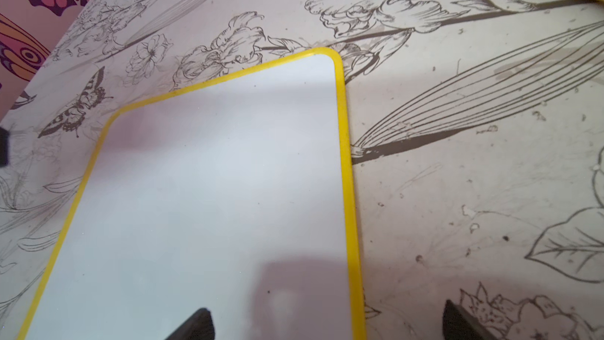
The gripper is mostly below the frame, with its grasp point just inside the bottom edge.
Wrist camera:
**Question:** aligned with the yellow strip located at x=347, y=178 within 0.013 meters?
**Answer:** No.

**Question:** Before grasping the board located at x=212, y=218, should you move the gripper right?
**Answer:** No.

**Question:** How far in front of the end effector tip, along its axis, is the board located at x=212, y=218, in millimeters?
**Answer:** I'd say 64 millimeters.

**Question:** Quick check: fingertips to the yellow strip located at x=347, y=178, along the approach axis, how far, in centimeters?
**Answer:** It's 6.0 centimeters.

